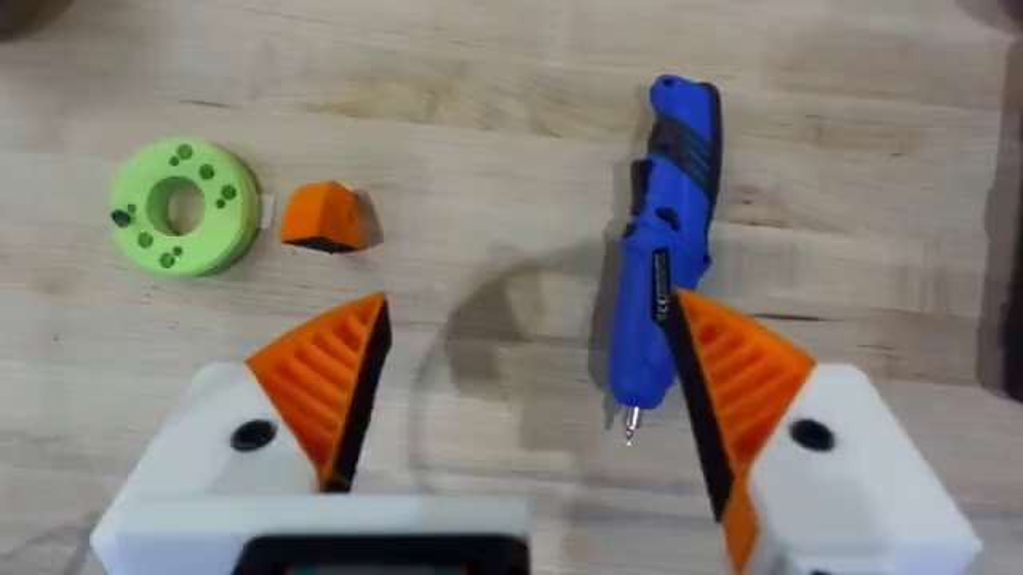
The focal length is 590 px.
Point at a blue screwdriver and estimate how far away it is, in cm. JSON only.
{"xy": [676, 176], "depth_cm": 35.2}
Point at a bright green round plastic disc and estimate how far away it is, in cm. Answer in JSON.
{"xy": [176, 162], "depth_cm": 37.2}
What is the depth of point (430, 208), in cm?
38.9
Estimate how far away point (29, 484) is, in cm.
38.4
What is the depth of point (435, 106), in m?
0.39
